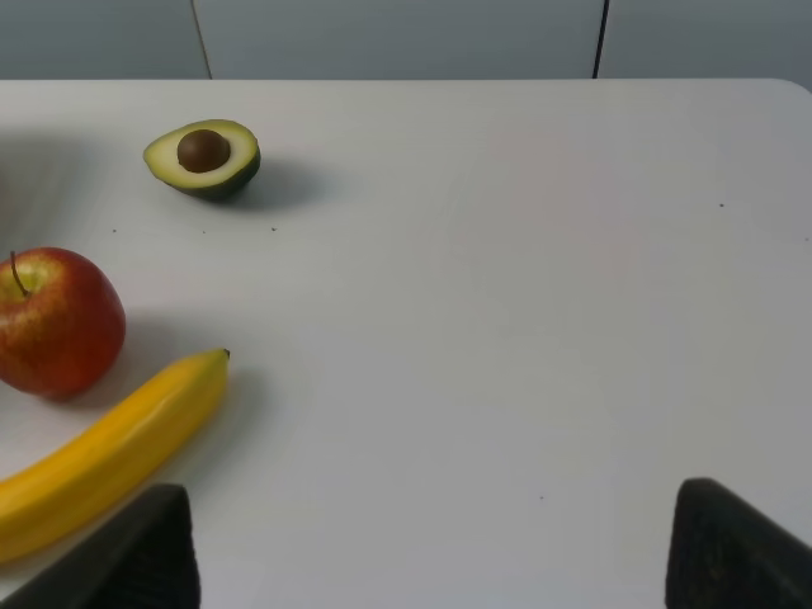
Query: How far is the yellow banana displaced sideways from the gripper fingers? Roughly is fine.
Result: The lateral shift required before the jaws line up with the yellow banana is 147 mm to the left.
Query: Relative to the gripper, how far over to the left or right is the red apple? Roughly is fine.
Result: The lateral offset of the red apple from the gripper fingertips is 180 mm to the left.
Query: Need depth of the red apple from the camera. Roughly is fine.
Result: Relative to the camera, the red apple sits at a depth of 412 mm.
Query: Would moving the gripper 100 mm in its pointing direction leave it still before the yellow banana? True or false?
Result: true
